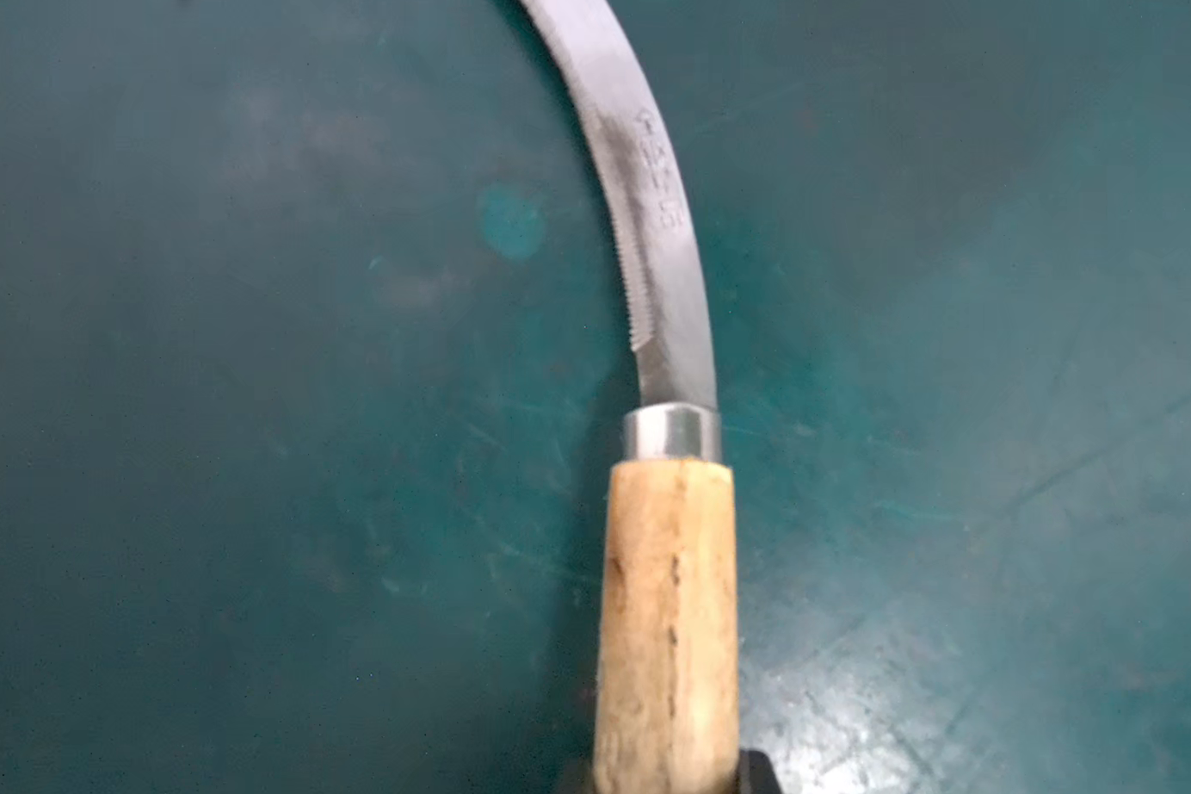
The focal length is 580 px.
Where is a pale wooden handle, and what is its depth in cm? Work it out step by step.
Pixel: (663, 749)
Edge pixels: (596, 732), (738, 733)
Apparent size = √((738 − 596)² + (733 − 732)²) = 142 px
Actual size ≈ 2.0 cm
Distance from the camera = focal length × actual size ÷ apparent size = 580 × 2.0 ÷ 142 = 8.2 cm
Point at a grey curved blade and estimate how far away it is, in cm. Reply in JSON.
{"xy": [566, 6], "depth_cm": 10.8}
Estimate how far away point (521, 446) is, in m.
0.102
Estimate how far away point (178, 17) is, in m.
0.104
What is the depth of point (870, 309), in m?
0.115
